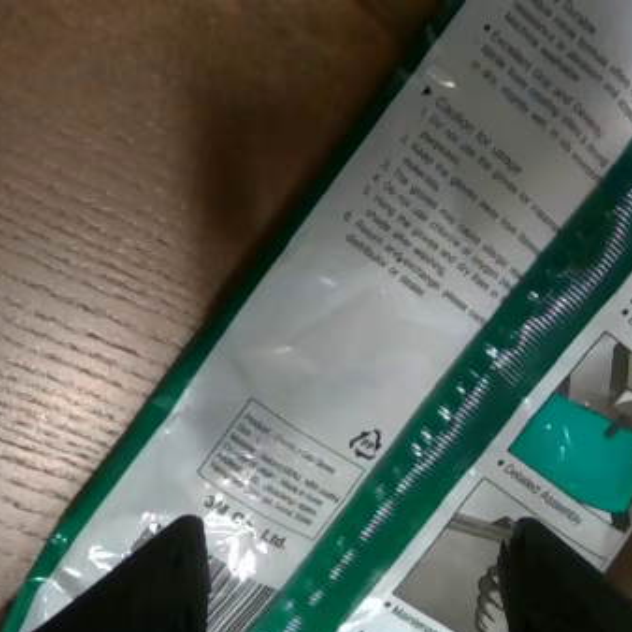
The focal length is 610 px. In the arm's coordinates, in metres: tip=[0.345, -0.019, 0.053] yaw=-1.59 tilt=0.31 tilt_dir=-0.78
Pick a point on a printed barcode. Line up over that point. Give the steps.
Printed barcode: at (240, 597)
Spot straight below the gripper: (303, 426)
Error right in the picture ≈ -0.016 m
Error up in the picture ≈ -0.044 m
Picture right, in the arm's axes = (cos(yaw), sin(yaw)) = (cos(-1.59), sin(-1.59)) = (-0.019, -1.000)
Picture up, in the arm's axes = (-sin(yaw), cos(yaw)) = (1.000, -0.019)
Move = error right * picture right + error up * picture up = -0.016 * (-0.019, -1.000) + (-0.044) * (1.000, -0.019) = (-0.044, 0.017) m
Goal = tip + move = (0.345, -0.019) + (-0.044, 0.017) = (0.301, -0.002) m
Distance to move = sqrt((-0.044)^2 + 0.017^2) = 0.047 m
Lined up to begin with (within 0.02 m)? 0.047 >= 0.02, so no
